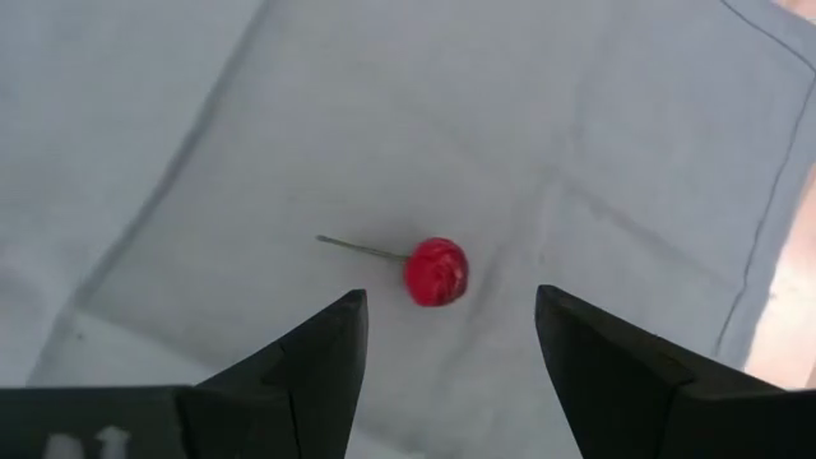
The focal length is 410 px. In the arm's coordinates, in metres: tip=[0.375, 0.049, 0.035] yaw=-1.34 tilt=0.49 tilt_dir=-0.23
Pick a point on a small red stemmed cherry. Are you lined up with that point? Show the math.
Small red stemmed cherry: pixel (435, 270)
Going straight down, the gripper lands at: (424, 299)
Gap right in the picture: about 0.003 m
Gap up in the picture: about 0.010 m
Picture right, in the arm's axes = (cos(yaw), sin(yaw)) = (cos(-1.34), sin(-1.34)) = (0.229, -0.973)
Picture up, in the arm's axes = (-sin(yaw), cos(yaw)) = (0.973, 0.229)
Move = gap right * picture right + gap up * picture up = 0.003 * (0.229, -0.973) + 0.010 * (0.973, 0.229) = (0.010, -0.001) m
Target = tip + move = (0.375, 0.049) + (0.010, -0.001) = (0.385, 0.048) m
Distance to move = sqrt(0.010^2 + (-0.001)^2) = 0.010 m
Lined up (within 0.02 m)? 0.010 < 0.02, so yes
